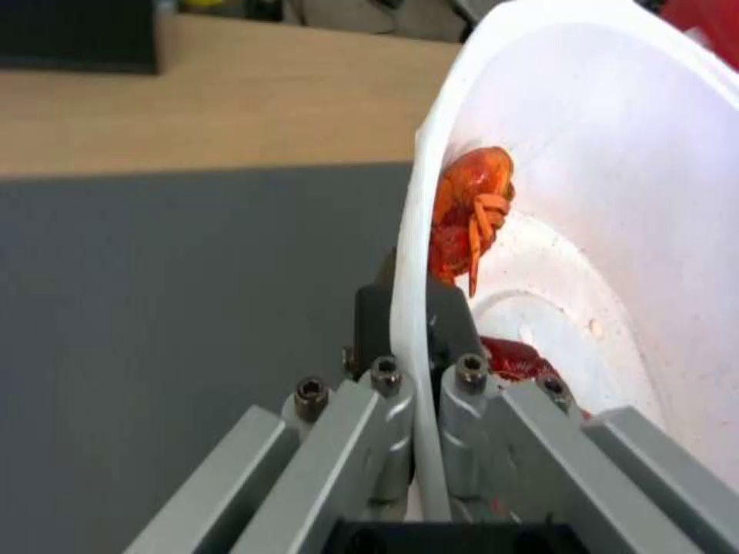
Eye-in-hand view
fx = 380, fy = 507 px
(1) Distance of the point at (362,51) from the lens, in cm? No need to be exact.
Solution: 62 centimeters
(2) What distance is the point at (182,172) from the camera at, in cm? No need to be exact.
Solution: 39 centimeters
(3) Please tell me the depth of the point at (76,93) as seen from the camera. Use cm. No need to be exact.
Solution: 40 centimeters
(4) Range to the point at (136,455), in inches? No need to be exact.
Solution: 10 inches
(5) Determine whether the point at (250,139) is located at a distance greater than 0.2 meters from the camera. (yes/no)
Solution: yes
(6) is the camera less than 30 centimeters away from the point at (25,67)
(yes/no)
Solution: no
